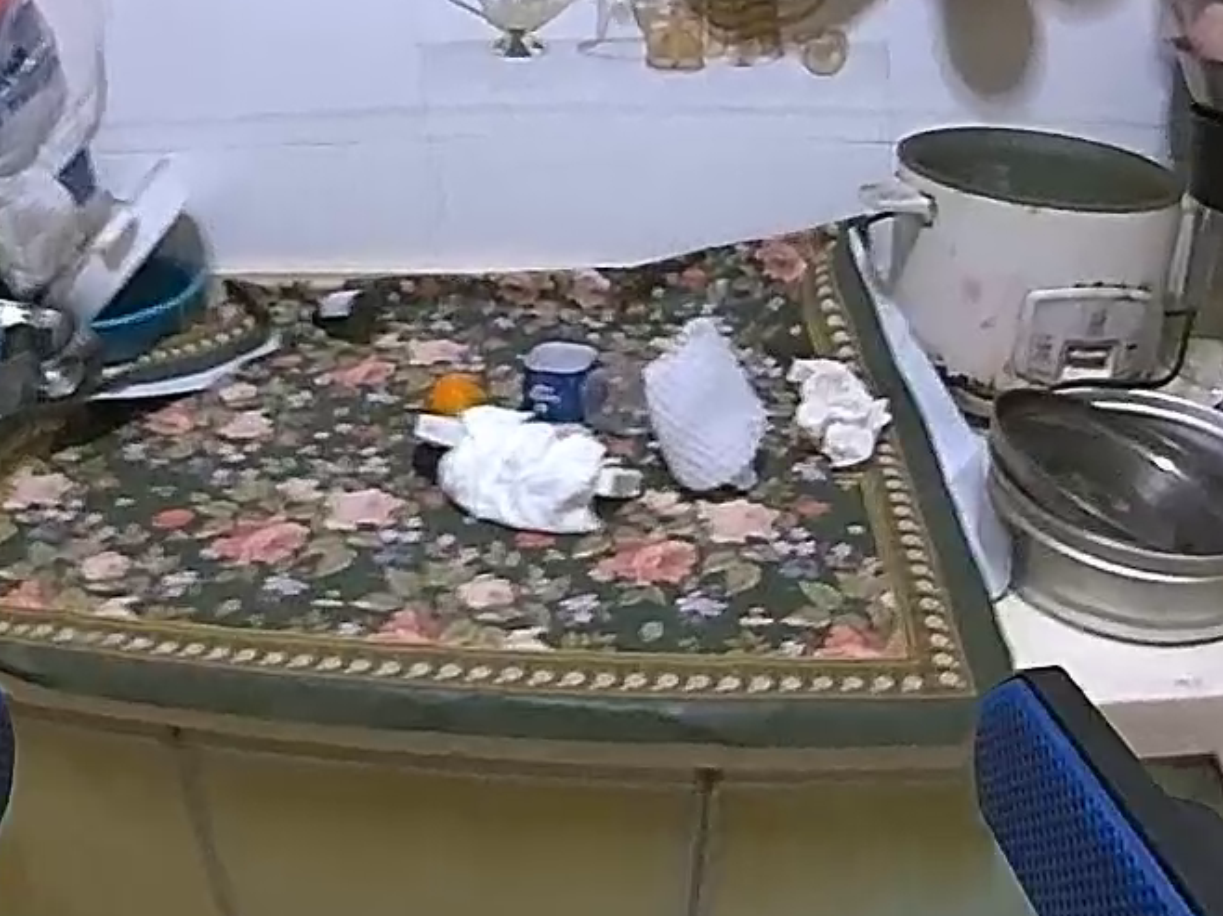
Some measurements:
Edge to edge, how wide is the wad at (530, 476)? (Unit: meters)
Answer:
0.07m wide.
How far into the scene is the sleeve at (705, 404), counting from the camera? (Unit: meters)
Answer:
Depth: 0.75m.
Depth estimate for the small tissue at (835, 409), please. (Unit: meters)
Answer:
It's about 0.81m away.
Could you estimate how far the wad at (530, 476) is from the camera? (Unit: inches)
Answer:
Roughly 29in from the viewpoint.
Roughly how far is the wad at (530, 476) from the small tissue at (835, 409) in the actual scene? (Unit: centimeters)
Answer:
Just about 24cm.
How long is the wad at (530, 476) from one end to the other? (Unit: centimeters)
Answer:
My estimate is 12cm.
